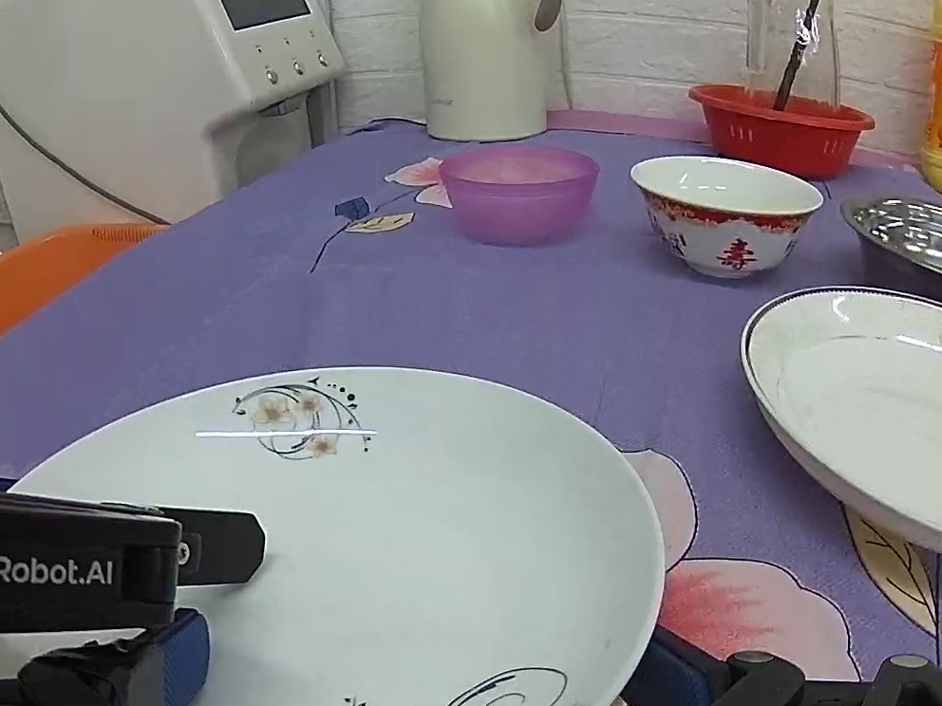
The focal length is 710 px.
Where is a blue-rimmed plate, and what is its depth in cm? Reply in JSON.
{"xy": [933, 415], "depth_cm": 24.3}
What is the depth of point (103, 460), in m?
0.18
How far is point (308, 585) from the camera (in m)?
0.17
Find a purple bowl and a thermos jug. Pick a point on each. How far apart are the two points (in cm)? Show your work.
Purple bowl: pixel (520, 192), depth: about 38.5 cm
Thermos jug: pixel (487, 26), depth: about 60.5 cm
Gap across the image: about 26.4 cm
Depth gap = 60.5 - 38.5 = 22.0 cm
Distance = sqrt(gap across the image^2 + depth gap^2) = sqrt(26.4^2 + 22.0^2) = 34.4 cm
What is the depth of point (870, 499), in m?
0.18
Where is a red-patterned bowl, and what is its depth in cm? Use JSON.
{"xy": [725, 215], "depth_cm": 31.7}
